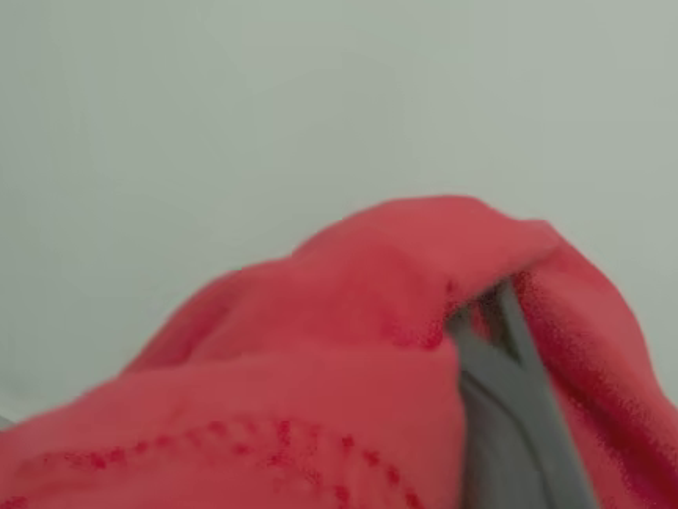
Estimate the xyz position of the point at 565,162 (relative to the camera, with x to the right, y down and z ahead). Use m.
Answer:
(0.166, -0.068, 0.549)

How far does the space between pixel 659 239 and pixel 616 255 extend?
0.034 m

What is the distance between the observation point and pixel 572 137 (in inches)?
21.28

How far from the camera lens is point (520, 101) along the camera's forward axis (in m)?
0.552

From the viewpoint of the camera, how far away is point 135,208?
773 mm

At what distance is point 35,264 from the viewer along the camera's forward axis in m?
0.866

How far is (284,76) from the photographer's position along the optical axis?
64.6 centimetres

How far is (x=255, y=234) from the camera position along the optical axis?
71.1 centimetres

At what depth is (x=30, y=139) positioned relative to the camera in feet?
2.670

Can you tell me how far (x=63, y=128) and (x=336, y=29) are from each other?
32.7 centimetres

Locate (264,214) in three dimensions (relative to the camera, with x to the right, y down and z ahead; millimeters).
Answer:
(-68, -37, 699)

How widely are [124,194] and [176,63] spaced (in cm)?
14.9

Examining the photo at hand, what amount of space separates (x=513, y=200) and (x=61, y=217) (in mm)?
487

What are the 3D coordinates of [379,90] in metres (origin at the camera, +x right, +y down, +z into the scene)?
(0.030, -0.132, 0.607)

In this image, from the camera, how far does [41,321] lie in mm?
889

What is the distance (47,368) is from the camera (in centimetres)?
90.7
